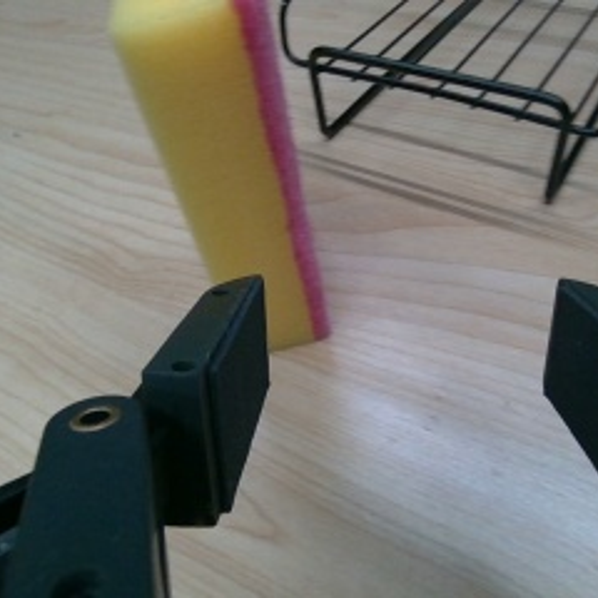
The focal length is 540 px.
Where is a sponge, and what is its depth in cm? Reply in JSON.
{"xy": [198, 43], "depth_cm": 10.2}
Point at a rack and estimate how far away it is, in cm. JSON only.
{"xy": [544, 68], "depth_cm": 28.7}
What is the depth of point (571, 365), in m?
0.095
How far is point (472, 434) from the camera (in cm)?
15.7
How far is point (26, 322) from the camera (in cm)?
19.9
